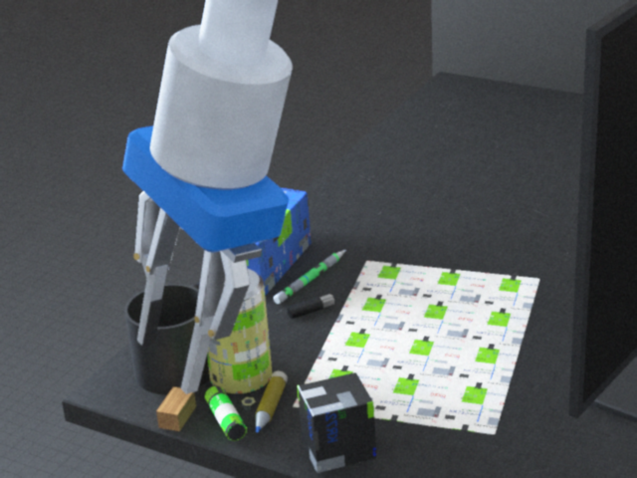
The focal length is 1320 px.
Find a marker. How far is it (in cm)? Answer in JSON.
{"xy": [270, 399], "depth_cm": 135.1}
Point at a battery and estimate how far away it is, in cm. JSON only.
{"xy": [225, 413], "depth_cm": 132.8}
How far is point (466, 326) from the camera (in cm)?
147.4
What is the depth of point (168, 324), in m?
1.45
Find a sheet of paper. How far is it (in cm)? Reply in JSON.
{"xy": [430, 343], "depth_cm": 145.0}
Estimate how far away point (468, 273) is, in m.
1.57
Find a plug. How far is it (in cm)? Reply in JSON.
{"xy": [310, 306], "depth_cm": 150.9}
